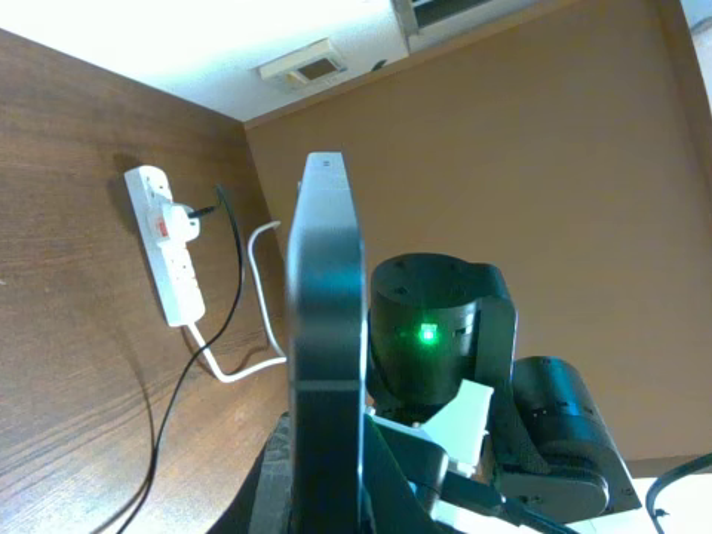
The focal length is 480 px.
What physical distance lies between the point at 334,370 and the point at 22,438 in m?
0.435

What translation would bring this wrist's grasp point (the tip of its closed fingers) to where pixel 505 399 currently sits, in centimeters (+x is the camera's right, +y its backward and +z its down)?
(8.2, -15.5, 3.4)

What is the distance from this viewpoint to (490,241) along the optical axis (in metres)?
0.922

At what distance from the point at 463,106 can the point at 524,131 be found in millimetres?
120

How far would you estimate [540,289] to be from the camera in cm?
90.8

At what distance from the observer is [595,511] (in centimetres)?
24.4

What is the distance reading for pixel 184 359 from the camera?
2.002 ft

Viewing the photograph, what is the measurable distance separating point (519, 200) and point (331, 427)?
90.6cm

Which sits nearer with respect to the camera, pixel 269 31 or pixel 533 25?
pixel 269 31

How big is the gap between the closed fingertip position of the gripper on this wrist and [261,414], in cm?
71.0

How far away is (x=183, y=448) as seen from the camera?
56.1 centimetres

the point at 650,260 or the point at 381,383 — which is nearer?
the point at 381,383

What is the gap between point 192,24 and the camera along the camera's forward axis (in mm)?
564

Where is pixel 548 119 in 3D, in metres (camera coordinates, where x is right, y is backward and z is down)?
(0.344, -0.881, -0.265)

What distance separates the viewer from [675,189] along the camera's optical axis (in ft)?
2.761

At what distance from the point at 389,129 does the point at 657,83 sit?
1.512ft

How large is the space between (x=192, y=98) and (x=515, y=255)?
639mm

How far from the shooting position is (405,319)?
0.735 feet

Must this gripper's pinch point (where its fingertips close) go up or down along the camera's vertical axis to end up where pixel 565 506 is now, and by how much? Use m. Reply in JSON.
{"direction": "down", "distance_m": 0.086}

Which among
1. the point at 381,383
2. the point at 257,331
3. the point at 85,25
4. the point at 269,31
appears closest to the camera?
the point at 381,383

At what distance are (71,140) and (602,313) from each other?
0.874 m

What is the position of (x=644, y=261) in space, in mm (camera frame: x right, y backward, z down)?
(503, -863, -9)

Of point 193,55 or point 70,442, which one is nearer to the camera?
point 70,442

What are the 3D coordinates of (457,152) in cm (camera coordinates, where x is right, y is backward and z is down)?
(19.1, -92.2, -21.7)

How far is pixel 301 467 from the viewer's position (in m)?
0.063

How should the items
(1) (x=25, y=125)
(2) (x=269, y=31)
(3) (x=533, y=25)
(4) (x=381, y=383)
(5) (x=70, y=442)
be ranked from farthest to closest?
(3) (x=533, y=25), (2) (x=269, y=31), (1) (x=25, y=125), (5) (x=70, y=442), (4) (x=381, y=383)

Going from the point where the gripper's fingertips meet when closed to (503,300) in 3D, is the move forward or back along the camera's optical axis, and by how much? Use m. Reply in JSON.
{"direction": "forward", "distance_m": 0.132}
